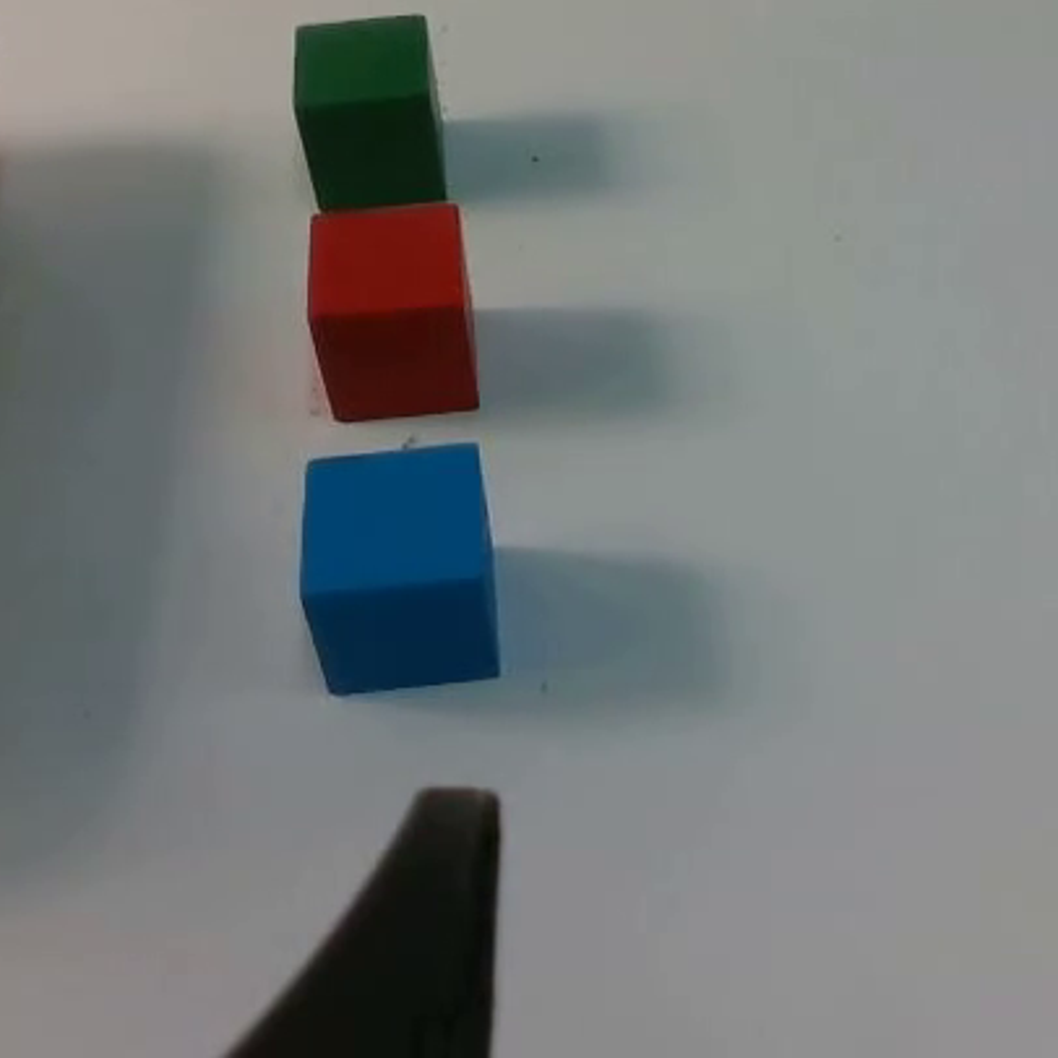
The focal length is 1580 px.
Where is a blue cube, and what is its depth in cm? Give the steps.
Pixel: (400, 569)
Edge pixels: (384, 451), (408, 687)
Size in the image = √((408 - 384)² + (687 - 451)²) = 237 px
Actual size ≈ 6.7 cm
Distance from the camera = focal length · actual size / size in the image = 1580 · 6.7 / 237 = 44.7 cm
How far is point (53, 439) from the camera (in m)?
0.52
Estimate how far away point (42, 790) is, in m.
0.44
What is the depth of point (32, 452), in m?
0.51
